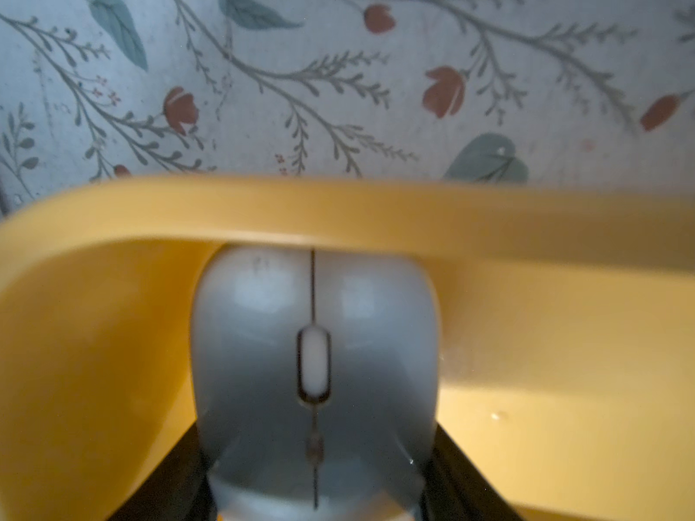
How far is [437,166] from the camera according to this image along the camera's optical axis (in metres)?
0.089

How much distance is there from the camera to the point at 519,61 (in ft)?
0.262

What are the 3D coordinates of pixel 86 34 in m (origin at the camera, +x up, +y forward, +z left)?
(0.065, 0.081, 0.080)

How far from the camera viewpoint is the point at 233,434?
2.46 inches

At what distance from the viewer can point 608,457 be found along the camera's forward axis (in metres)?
0.116

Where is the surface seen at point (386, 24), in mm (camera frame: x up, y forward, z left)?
(59, 78, -10)

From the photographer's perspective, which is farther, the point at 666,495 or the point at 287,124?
the point at 666,495

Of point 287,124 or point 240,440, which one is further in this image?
point 287,124

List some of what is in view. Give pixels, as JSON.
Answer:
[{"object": "storage box", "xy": [50, 361]}, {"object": "white mouse", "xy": [312, 316]}]

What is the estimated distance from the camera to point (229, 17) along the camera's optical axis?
78 millimetres

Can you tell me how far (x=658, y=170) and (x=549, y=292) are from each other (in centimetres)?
4.0

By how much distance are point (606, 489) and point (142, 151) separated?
20.4 cm

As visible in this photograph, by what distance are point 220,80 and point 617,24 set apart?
103mm

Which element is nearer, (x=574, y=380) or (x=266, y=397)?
(x=266, y=397)

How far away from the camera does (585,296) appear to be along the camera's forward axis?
0.096 meters

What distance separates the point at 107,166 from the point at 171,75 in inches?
1.55

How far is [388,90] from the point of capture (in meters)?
0.083

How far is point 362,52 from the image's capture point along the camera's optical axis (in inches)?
3.16
